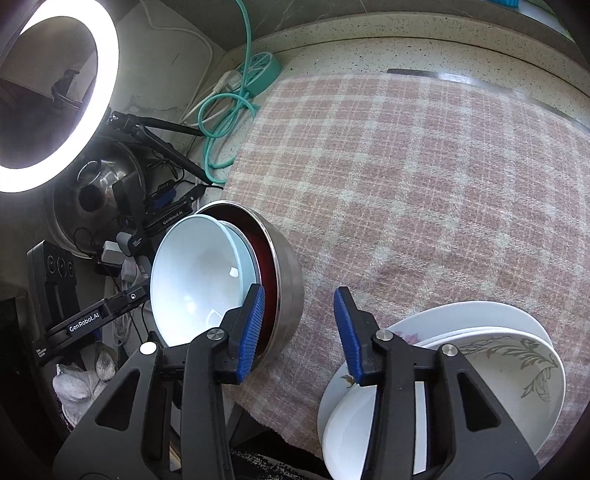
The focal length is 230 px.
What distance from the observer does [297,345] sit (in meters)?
0.190

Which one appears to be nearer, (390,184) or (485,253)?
(485,253)

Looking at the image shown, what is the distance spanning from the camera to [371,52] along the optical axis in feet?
0.818

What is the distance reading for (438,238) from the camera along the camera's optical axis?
0.484 feet

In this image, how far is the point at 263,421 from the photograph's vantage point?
0.188 m

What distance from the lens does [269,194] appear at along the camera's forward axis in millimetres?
240

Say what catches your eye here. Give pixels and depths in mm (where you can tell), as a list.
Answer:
- pink checked cloth (424, 177): 161 mm
- steel bowl (291, 281)

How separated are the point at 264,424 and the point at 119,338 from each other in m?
0.586

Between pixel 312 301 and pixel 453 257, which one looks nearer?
pixel 453 257

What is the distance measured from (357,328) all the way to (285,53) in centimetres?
48.6

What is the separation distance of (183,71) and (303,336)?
53.6 cm

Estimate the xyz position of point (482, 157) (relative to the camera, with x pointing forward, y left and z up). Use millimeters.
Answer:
(134, -159, 65)

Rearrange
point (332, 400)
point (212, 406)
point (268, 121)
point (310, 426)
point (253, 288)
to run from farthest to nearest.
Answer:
point (268, 121), point (310, 426), point (332, 400), point (253, 288), point (212, 406)

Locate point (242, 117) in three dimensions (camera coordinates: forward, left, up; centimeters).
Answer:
(35.5, 9.1, 20.4)

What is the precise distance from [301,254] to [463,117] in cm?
20.6

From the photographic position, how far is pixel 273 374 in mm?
197

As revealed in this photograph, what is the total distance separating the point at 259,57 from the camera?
346 millimetres

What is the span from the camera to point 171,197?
1.346ft
